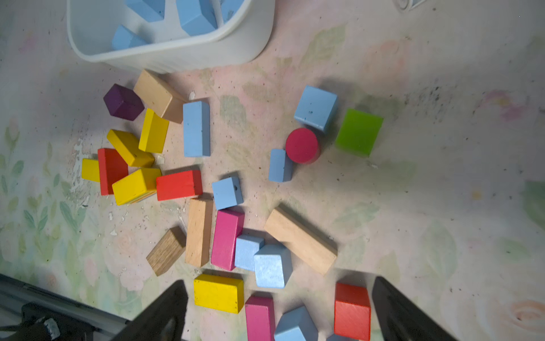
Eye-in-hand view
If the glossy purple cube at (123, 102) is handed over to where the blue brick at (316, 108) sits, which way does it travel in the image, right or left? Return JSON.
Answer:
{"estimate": "right"}
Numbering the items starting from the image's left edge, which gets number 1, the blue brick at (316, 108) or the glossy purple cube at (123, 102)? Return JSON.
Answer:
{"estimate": "the glossy purple cube"}
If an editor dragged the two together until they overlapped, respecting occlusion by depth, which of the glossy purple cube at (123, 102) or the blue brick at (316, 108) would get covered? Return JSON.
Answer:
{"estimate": "the glossy purple cube"}
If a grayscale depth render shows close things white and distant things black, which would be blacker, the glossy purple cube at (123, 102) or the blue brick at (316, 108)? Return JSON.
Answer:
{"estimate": "the glossy purple cube"}
